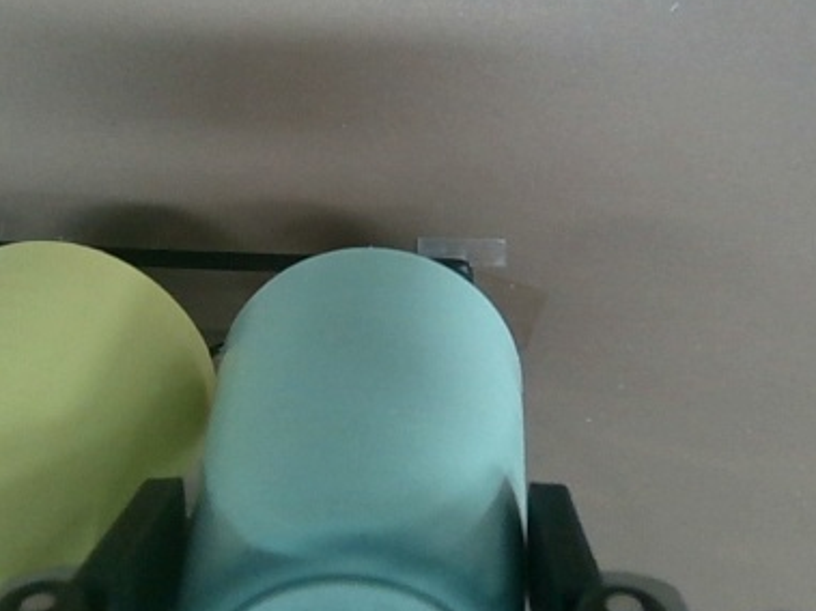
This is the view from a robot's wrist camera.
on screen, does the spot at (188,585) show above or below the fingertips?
In the 2D image, the spot at (188,585) is below the fingertips.
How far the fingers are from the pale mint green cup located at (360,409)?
That's about 33 mm.
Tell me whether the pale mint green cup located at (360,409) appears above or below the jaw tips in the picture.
In the picture, the pale mint green cup located at (360,409) is above the jaw tips.
